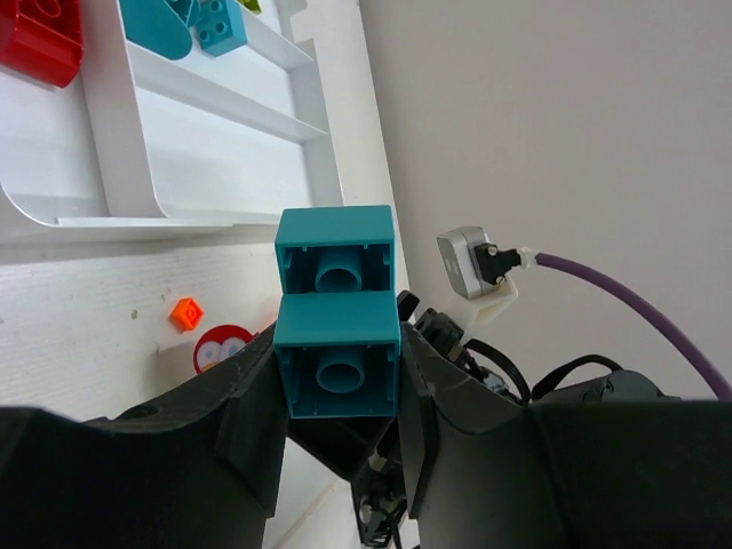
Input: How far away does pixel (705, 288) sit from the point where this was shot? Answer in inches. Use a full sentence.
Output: Measured from the camera, pixel (705, 288) is 26.2 inches away.
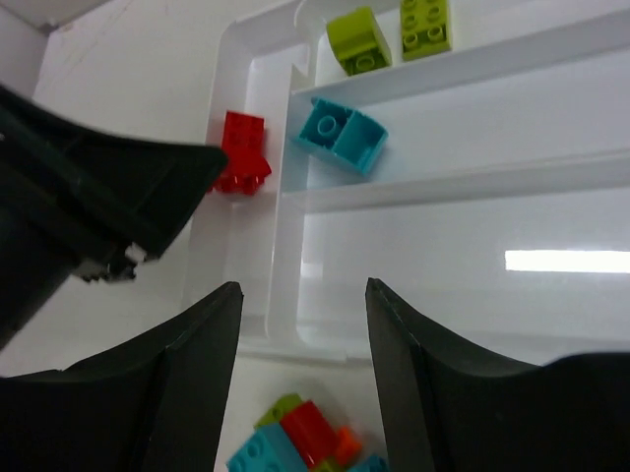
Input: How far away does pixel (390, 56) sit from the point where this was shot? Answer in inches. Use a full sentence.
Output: Measured from the camera, pixel (390, 56) is 11.0 inches away.
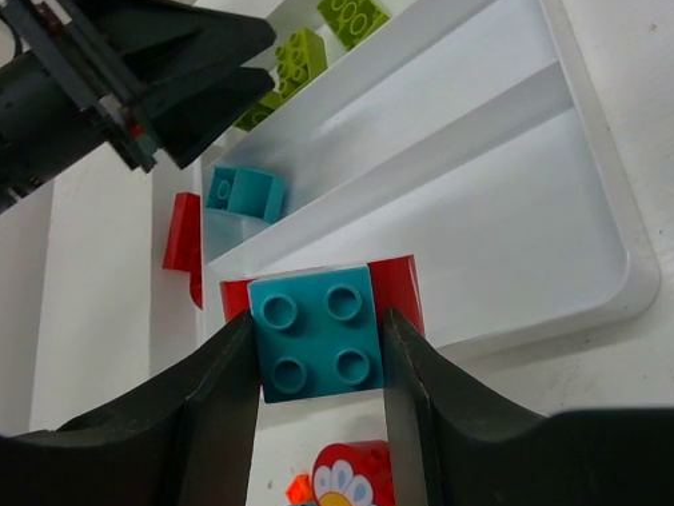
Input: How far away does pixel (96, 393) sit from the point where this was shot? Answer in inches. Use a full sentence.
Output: Measured from the camera, pixel (96, 393) is 22.3 inches away.
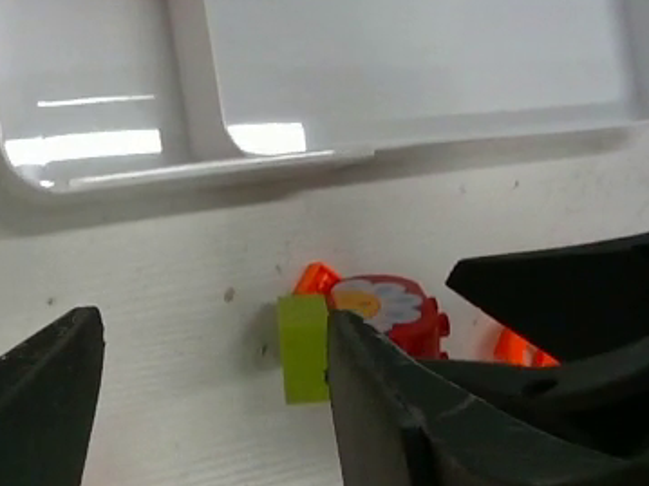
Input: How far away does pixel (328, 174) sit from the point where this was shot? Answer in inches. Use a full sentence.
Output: Measured from the camera, pixel (328, 174) is 12.2 inches away.
